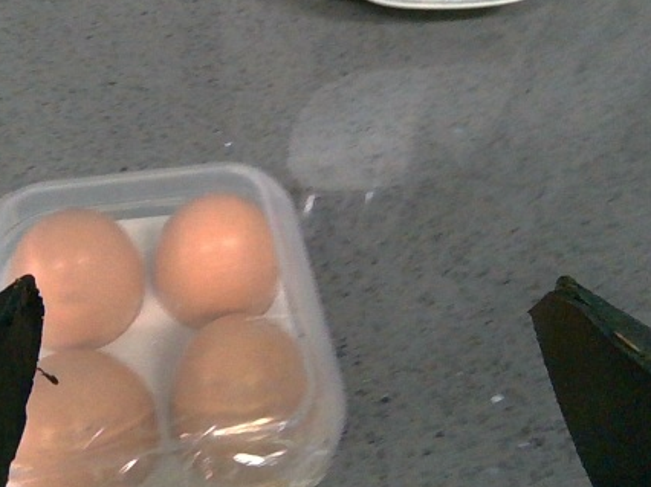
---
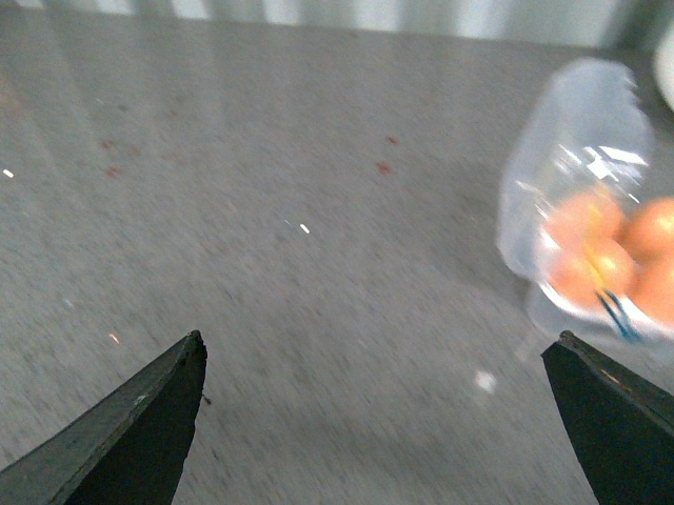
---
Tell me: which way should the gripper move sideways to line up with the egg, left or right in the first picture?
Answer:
left
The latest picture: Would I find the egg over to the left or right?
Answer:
right
